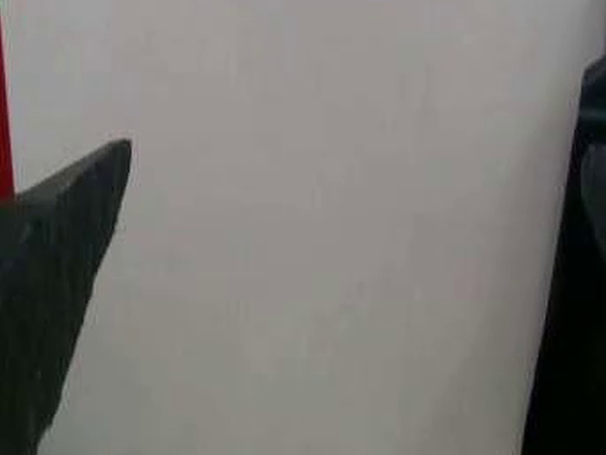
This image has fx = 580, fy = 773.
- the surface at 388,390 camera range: 480 mm
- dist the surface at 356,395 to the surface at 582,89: 247 mm
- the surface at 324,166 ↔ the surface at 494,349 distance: 173 mm
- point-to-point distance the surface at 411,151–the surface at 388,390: 150 mm
